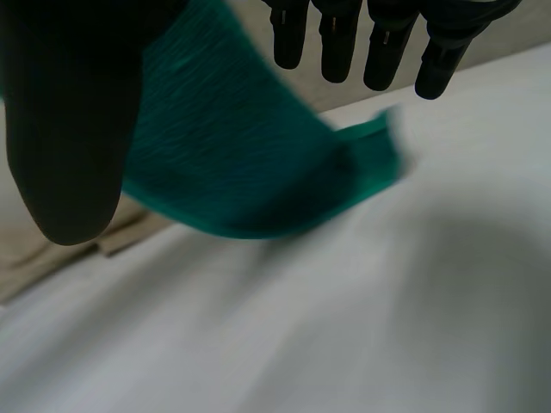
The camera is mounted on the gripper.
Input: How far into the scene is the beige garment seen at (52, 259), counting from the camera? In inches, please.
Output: Roughly 18 inches.
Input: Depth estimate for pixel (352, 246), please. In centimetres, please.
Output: Roughly 23 centimetres.
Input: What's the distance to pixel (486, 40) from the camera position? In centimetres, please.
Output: Roughly 54 centimetres.
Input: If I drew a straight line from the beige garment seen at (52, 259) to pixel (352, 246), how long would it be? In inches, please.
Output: Roughly 17 inches.
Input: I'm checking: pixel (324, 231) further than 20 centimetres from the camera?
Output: Yes.
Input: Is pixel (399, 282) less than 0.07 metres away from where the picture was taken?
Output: No.
